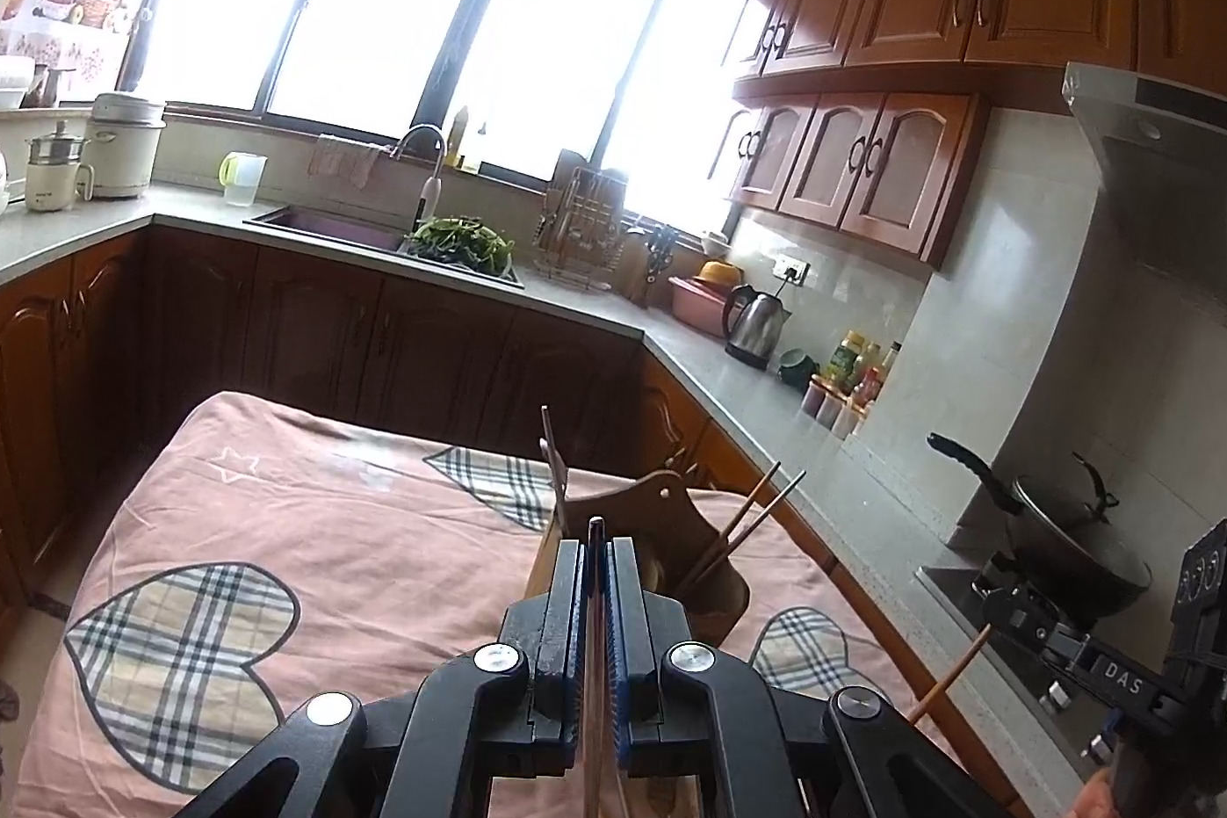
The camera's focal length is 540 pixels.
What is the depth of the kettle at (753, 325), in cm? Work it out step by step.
Physical span ≈ 18.8 cm
Edge pixels: (723, 312), (778, 337)
Apparent span = √((778 − 723)² + (337 − 312)²) = 60 px
Distance = focal length × physical span / apparent span = 540 × 18.8 / 60 = 169.2 cm
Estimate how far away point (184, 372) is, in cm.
119.4
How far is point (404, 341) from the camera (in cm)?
135.0
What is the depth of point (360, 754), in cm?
6.1
